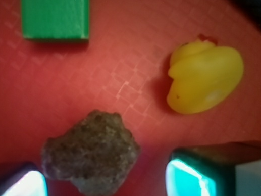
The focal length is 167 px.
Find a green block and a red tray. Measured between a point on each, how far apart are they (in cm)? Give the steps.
Green block: pixel (55, 14), depth: about 6.5 cm
Red tray: pixel (16, 90), depth: about 8.0 cm
Offset in the image plane: about 3.8 cm
Depth offset = 8.0 - 6.5 = 1.5 cm
Straight-line distance = sqrt(offset in the image plane^2 + depth offset^2) = sqrt(3.8^2 + 1.5^2) = 4.1 cm
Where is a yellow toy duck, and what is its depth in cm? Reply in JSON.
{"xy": [205, 80], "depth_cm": 6.2}
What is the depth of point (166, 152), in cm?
8.5
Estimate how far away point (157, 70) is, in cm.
8.3
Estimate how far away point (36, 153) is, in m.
0.082
